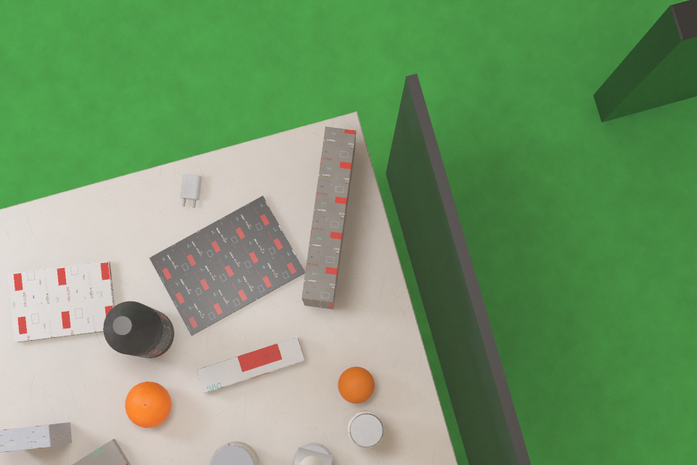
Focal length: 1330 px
**does the camera sit more than 3 metres from the plug at (191, 188)**
no

**How far back from the lens is the jar at (366, 429), in metres?**
2.27 metres

**Of pixel (446, 386) and the box at (329, 218), which has the smaller depth?**
the box at (329, 218)

**how far away is the book at (227, 265) from the camera in this shot
Answer in metres.**
2.42 metres

